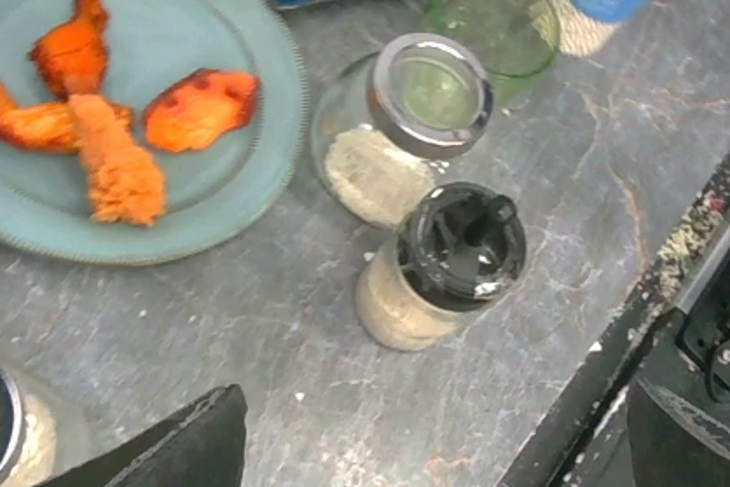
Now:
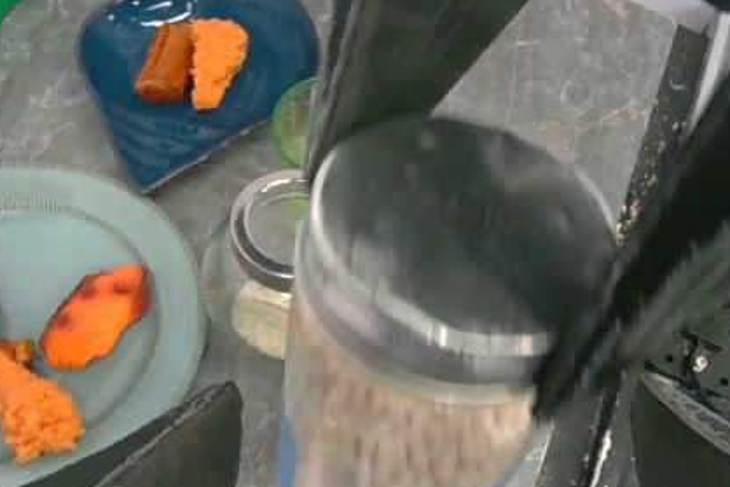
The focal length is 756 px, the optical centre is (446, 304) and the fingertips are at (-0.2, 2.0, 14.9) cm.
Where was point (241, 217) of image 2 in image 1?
[387, 63]
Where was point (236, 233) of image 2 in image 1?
[374, 76]
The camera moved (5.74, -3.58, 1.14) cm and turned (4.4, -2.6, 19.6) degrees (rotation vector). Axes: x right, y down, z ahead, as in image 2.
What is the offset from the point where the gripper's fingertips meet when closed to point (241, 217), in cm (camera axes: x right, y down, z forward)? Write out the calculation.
Match in image 1: (387, 63)
Lens distortion: small
Without the rotation = (387, 63) rotated by (-4.4, 2.6, -19.6) degrees = (356, 152)
Shift in x = 356 - 241 = 115 px
Pixels from centre = 356 - 446 = -90 px
Depth = (focal length * move right - pixels from centre * move ahead) / shift = (756 * 5.74 - (-90) * 1.14) / 115 = (4339.44 - (-102.6)) / 115 = 4442.04 / 115 = 38.6 cm
Right of the camera = (x - centre x) * depth / focal length = (241 - 446) * 38.6 / 756 = -10.5 cm
Down from the camera = (y - centre y) * depth / focal length = (217 - 304) * 38.6 / 756 = -4.4 cm
Offset = (right, down, depth) - fingertips = (-10.5, -4.4, 38.6) - (-0.2, 2.0, 14.9) = (-10.3, -6.4, 23.7) cm
If I closed now, would that point be between the fingertips? no
